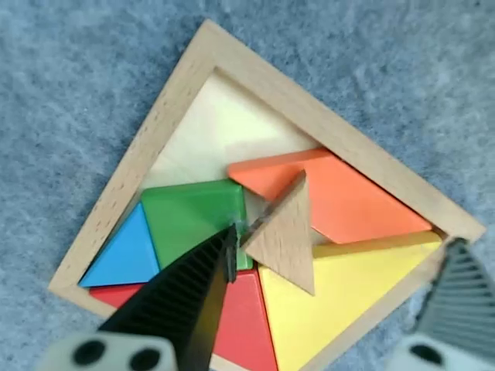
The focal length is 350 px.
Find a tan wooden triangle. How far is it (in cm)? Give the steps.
Position in the image: (277, 243)
Endpoints: (246, 236), (309, 232)
Span in the image = √((309 - 246)² + (236 - 232)²) = 63 px
True span ≈ 2.2 cm
Distance from the camera = focal length × true span / span in the image = 350 × 2.2 / 63 = 12.2 cm
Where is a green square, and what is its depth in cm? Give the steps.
Position in the image: (186, 212)
Endpoints: (150, 230), (244, 204)
Span in the image = √((244 - 150)² + (230 - 204)²) = 98 px
True span ≈ 3.5 cm
Distance from the camera = focal length × true span / span in the image = 350 × 3.5 / 98 = 12.5 cm
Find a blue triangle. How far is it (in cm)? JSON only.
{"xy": [126, 260], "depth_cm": 13.1}
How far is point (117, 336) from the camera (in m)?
0.077
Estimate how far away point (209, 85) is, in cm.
11.1
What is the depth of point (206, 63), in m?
0.102
